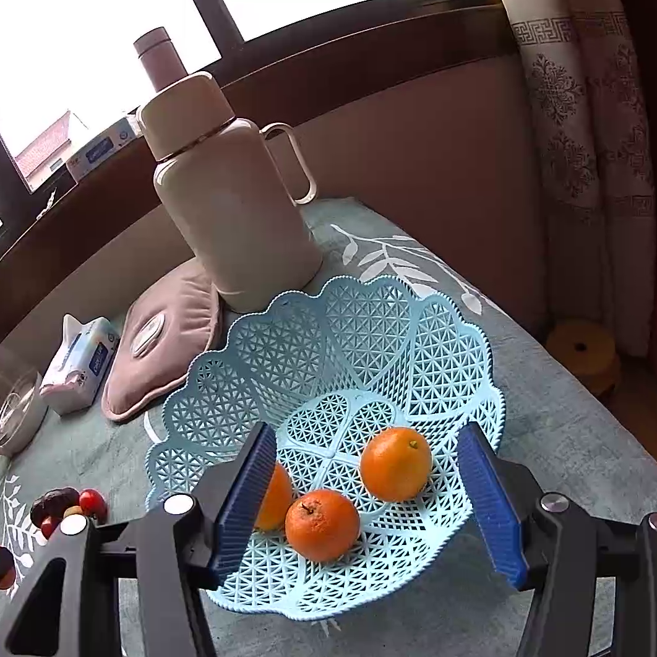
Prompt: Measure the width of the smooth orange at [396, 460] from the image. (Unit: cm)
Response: The smooth orange at [396, 460]: about 3.6 centimeters.

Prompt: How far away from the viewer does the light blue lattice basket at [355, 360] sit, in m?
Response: It's 0.270 meters away.

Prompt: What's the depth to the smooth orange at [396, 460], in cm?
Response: Its depth is about 18.1 centimeters.

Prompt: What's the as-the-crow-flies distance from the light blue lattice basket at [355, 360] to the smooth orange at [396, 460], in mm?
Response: I'd say 102 millimeters.

